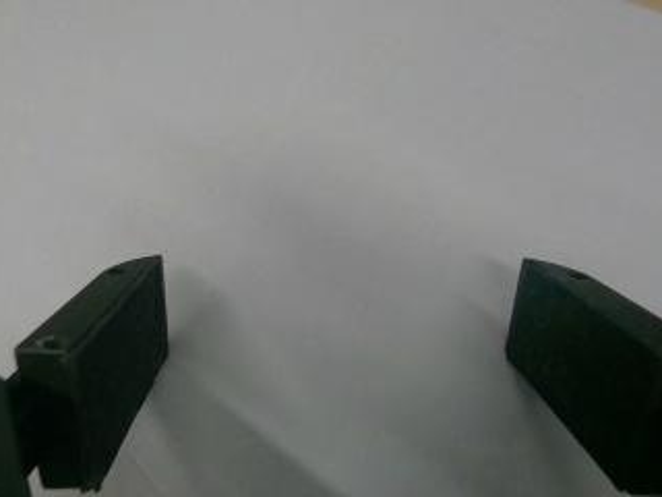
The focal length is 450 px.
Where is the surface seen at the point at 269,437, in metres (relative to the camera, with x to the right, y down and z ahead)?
(-0.013, 0.039, 0.092)

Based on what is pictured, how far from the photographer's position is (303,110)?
0.138 meters

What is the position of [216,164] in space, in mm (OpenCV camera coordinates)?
(-33, -24, 126)

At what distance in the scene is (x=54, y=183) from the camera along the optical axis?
0.119 meters

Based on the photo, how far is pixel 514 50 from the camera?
0.158 m

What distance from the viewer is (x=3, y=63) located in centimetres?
14.2

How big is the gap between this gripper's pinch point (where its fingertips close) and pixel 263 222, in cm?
2.2

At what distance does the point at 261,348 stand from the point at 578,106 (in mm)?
123

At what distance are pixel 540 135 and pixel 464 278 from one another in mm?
57

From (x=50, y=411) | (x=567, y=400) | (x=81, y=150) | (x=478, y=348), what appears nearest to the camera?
(x=50, y=411)

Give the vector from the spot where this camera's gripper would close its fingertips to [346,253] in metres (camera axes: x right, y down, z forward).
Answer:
(0.004, -0.005, 0.002)

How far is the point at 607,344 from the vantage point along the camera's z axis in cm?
6.9

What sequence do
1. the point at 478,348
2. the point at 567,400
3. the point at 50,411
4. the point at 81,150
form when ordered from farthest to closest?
the point at 81,150 → the point at 478,348 → the point at 567,400 → the point at 50,411

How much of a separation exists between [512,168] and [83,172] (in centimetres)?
12.2

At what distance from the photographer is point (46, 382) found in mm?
55

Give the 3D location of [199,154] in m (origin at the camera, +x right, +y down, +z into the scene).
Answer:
(-0.038, -0.027, 0.128)

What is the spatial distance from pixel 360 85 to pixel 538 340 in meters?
0.097

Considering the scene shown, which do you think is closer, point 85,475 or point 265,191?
point 85,475

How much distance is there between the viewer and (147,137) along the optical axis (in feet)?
0.425

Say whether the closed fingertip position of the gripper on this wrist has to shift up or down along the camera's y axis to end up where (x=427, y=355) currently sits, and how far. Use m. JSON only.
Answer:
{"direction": "down", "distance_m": 0.017}

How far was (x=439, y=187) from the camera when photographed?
0.417ft

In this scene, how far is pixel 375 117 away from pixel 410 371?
77 mm

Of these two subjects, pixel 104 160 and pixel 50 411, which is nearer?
pixel 50 411

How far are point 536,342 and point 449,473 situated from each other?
32mm

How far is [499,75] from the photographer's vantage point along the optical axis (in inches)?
5.96

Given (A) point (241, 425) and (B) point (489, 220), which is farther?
(B) point (489, 220)

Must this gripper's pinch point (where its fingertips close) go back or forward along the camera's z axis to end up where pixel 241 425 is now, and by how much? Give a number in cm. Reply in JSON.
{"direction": "back", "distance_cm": 2.0}
